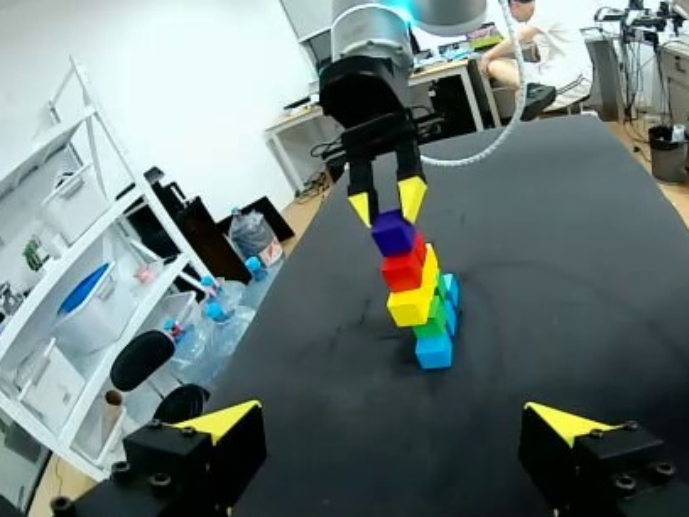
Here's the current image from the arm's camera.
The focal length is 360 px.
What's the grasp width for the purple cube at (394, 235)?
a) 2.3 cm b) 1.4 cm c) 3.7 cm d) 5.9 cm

c

